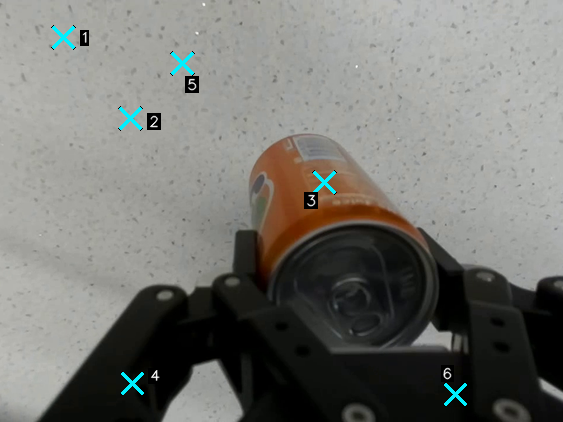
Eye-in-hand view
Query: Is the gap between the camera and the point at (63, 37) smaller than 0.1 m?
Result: no
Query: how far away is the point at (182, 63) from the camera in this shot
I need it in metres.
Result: 0.236
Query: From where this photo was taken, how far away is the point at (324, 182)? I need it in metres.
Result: 0.152
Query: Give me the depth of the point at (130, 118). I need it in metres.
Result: 0.246
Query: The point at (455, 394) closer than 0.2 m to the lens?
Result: yes
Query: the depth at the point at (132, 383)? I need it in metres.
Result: 0.087
